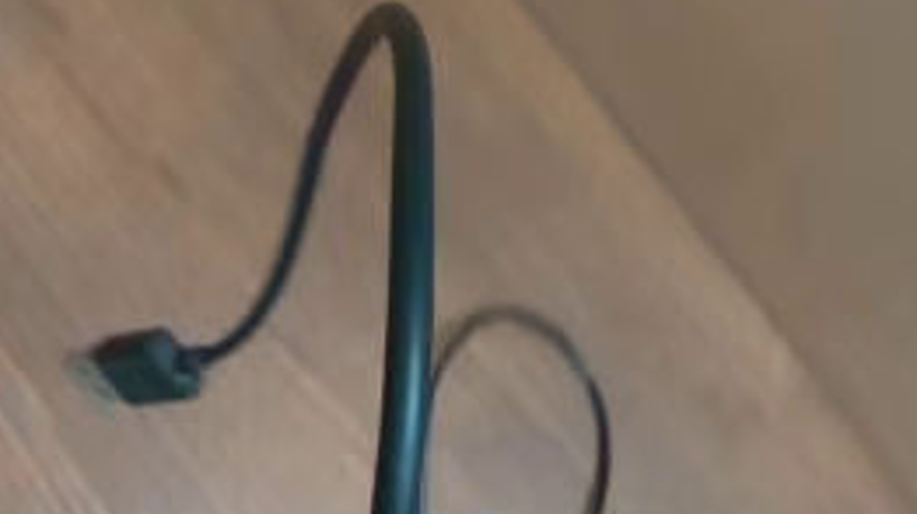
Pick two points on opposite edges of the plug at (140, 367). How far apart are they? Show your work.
True size ≈ 6.1 cm
Edge pixels: (71, 367), (201, 367)
Apparent size = 201 - 71 = 130 px
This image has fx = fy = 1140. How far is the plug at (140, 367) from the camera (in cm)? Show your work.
Depth = focal length × true size / apparent size = 1140 × 6.1 / 130 = 53.5 cm
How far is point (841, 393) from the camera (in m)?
0.68
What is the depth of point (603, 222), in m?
0.68
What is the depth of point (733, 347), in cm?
67.7
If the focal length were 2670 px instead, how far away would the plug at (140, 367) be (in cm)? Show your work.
Depth = focal length × true size / apparent size = 2670 × 6.1 / 130 = 125.3 cm
